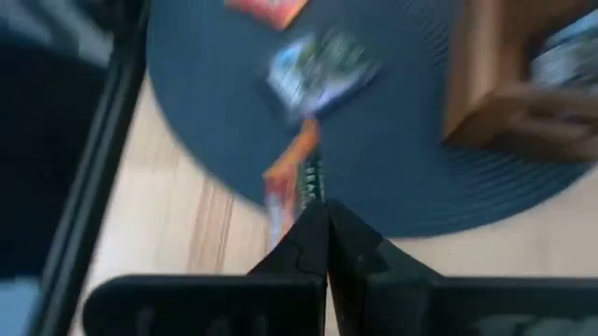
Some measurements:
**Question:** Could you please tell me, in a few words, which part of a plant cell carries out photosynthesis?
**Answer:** The chloroplast

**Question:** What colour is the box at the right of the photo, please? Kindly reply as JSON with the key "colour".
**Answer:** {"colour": "brown"}

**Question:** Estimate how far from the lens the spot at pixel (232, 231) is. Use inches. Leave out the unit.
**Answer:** 8

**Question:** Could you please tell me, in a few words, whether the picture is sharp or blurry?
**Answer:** Blurry overall

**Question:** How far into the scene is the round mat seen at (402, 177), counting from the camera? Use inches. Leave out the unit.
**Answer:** 8

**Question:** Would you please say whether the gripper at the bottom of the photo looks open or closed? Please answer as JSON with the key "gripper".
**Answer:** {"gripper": "closed"}

